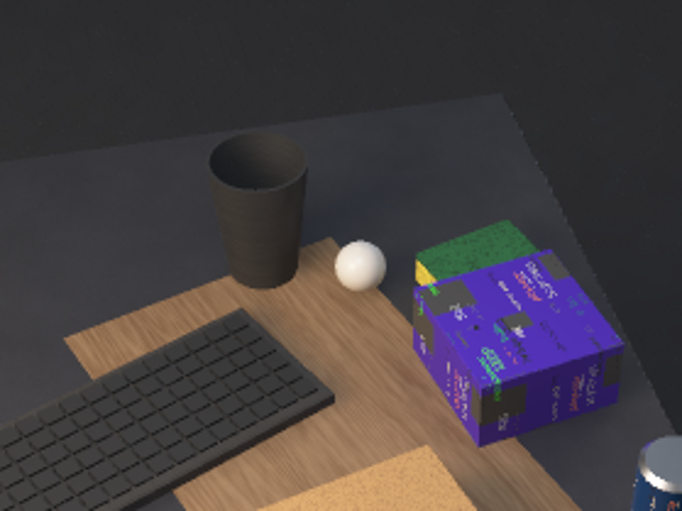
Input: Tell me the distance from the viewpoint to the ball located at (360,265).
Output: 1.5 m
Input: From this vantage point, how far off is the box located at (517,348)?
Output: 1.4 m
Input: Note to self: check how much farther the spot at (446,328) is from the camera than the spot at (641,485).
Output: 0.2 m
Input: What's the as-the-crow-flies distance from the ball located at (360,265) to the box located at (517,348)?
Output: 0.2 m
